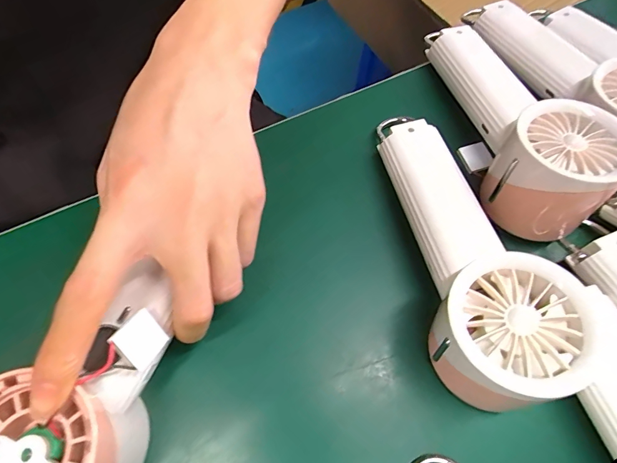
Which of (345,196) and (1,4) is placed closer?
(1,4)

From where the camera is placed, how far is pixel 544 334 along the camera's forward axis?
6.61 inches

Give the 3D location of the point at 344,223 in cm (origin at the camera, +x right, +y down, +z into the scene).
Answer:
(3.0, -0.7, 32.4)

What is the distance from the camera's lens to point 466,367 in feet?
0.57

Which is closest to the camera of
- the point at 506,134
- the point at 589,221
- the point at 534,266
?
the point at 534,266

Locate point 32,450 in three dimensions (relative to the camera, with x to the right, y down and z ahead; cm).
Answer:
(-11.0, 8.7, 15.6)

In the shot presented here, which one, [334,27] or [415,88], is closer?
[415,88]

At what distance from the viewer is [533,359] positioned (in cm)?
17.0

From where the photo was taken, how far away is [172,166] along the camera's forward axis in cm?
16.8

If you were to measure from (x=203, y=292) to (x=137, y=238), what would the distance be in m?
0.04

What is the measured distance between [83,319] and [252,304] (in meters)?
0.26

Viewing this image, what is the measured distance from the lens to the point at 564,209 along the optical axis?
230 mm

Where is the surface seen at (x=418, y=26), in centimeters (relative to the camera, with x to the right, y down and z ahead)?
(21.3, -40.0, 73.1)

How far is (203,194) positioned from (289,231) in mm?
215

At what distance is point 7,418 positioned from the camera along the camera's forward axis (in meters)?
0.16

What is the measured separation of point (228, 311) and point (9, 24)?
0.31 metres

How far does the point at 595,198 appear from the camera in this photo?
0.21 metres

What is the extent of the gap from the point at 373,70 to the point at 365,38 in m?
0.08

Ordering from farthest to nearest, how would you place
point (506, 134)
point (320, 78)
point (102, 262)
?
point (320, 78)
point (506, 134)
point (102, 262)

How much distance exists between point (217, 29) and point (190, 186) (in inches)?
3.58

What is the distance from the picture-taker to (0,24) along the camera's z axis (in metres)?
0.19

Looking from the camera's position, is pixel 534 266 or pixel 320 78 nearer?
pixel 534 266

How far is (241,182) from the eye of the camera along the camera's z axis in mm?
192
